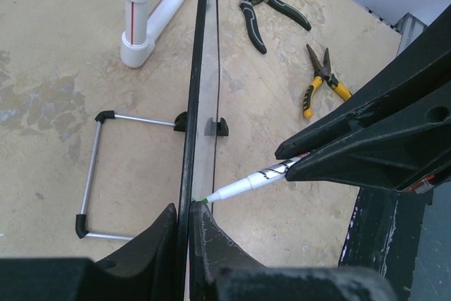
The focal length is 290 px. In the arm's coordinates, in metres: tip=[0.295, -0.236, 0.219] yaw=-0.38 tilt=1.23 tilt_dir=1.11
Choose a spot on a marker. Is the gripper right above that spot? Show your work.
Marker: pixel (272, 173)
Going straight down, the gripper lands at: (156, 243)
Gap right in the picture ≈ 0.055 m
Gap up in the picture ≈ 0.025 m
Picture right, in the arm's axes = (cos(yaw), sin(yaw)) = (cos(-0.38), sin(-0.38)) = (0.929, -0.371)
Picture up, in the arm's axes = (-sin(yaw), cos(yaw)) = (0.371, 0.929)
Move = gap right × picture right + gap up × picture up = 0.055 × (0.929, -0.371) + 0.025 × (0.371, 0.929) = (0.060, 0.003) m
Target = tip + move = (0.295, -0.236) + (0.060, 0.003) = (0.355, -0.233) m
Length of the move = √(0.060² + 0.003²) = 0.060 m
Lined up (within 0.02 m)? 0.060 ≥ 0.02, so no
